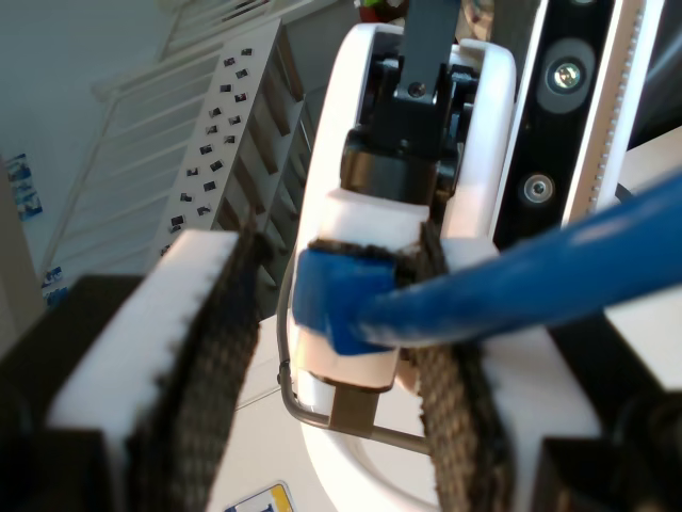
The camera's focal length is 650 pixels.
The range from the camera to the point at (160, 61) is 3.60 metres.
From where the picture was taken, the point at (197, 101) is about 3.56 metres away.
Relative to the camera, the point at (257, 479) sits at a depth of 1.39 metres.
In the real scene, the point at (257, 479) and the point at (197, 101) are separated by 2.62 metres, point to point.
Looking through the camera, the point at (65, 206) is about 3.41 metres away.
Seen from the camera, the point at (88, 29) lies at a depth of 3.51 metres.
